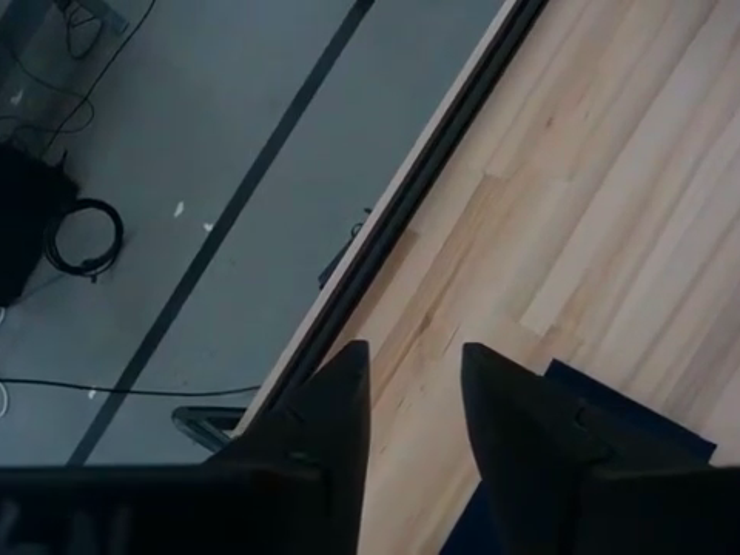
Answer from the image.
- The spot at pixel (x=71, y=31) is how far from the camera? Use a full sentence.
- From where the picture was taken, the spot at pixel (x=71, y=31) is about 2.80 metres away.
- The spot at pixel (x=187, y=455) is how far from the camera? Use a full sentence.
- From where the picture was taken, the spot at pixel (x=187, y=455) is about 1.68 metres away.
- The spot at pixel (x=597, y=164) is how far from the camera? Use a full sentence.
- From where the picture was taken, the spot at pixel (x=597, y=164) is about 0.42 metres away.
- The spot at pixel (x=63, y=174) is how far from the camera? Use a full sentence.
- From where the picture was taken, the spot at pixel (x=63, y=174) is about 2.31 metres away.
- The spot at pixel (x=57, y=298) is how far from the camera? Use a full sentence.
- From where the picture was taken, the spot at pixel (x=57, y=298) is about 2.19 metres away.
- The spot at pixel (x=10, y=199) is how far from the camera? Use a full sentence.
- From where the picture was taken, the spot at pixel (x=10, y=199) is about 2.10 metres away.
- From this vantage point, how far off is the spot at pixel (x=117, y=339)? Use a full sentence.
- The scene depth at the spot at pixel (x=117, y=339) is 1.97 metres.
